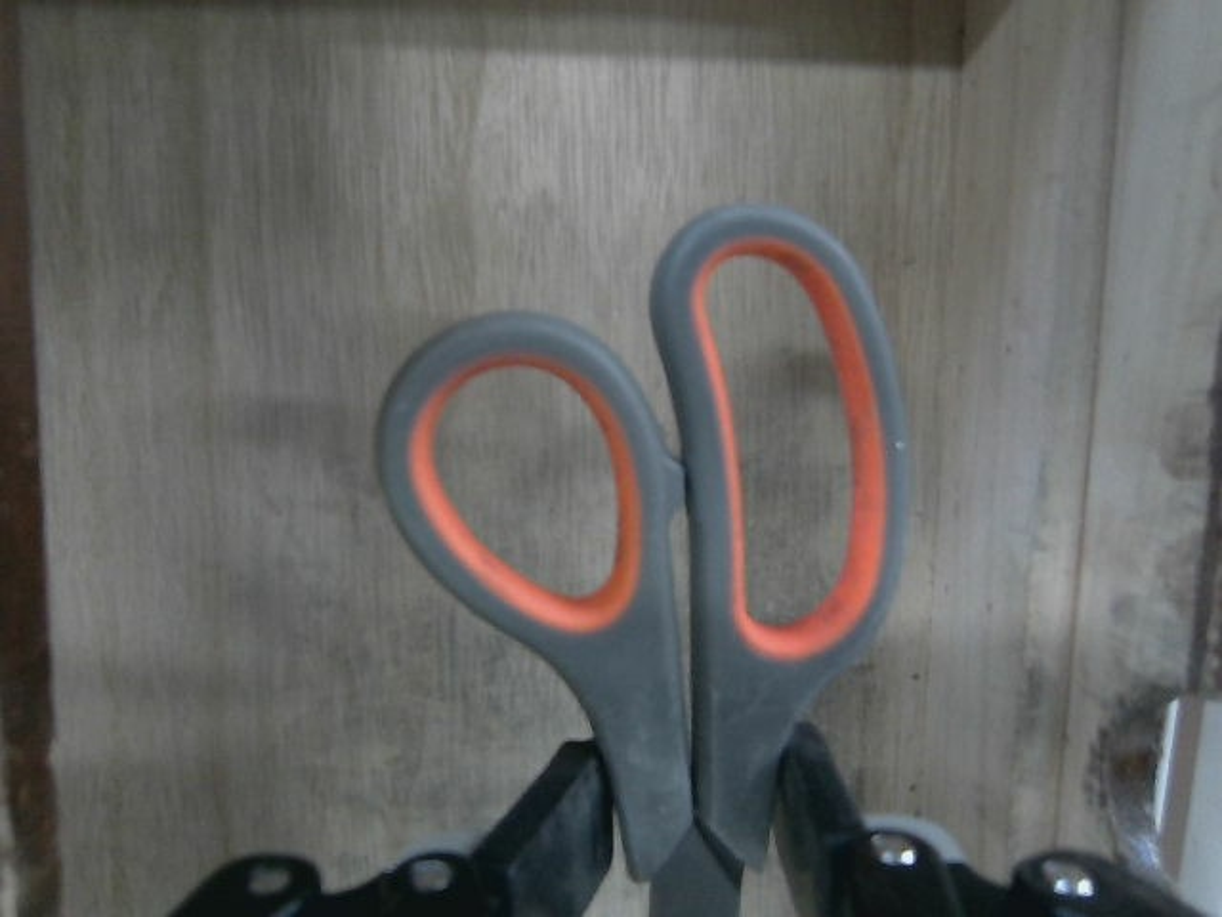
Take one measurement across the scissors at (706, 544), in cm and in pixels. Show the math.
True size ≈ 6.9 cm
Edge pixels: (541, 654), (901, 416)
Apparent size = √((901 − 541)² + (654 − 416)²) = 432 px
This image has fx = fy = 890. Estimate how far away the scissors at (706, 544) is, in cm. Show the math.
Distance from the camera = focal length × true size / apparent size = 890 × 6.9 / 432 = 14.2 cm
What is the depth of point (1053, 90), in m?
0.16
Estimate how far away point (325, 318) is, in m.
0.17
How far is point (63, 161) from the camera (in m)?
0.17
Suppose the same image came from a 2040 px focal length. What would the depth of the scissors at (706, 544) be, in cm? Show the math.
Distance from the camera = focal length × true size / apparent size = 2040 × 6.9 / 432 = 32.6 cm
